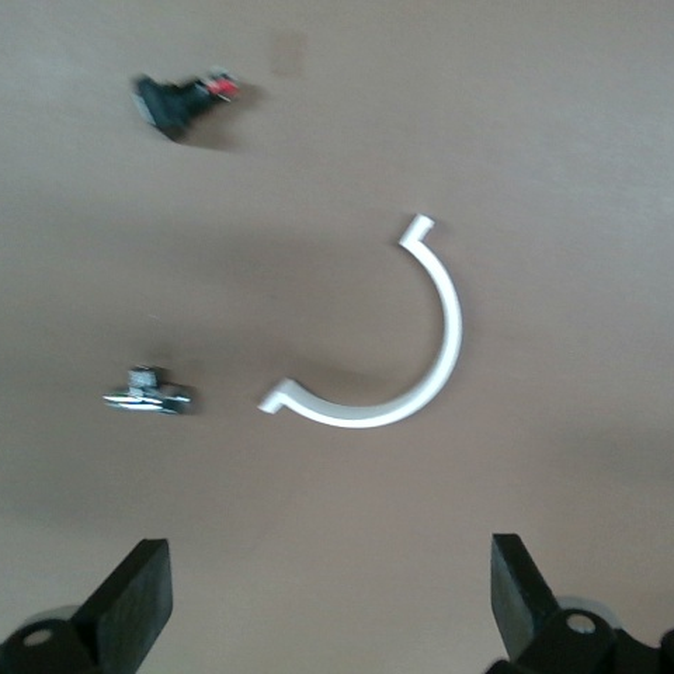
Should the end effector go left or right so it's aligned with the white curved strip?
left

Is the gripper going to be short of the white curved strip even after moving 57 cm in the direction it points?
no

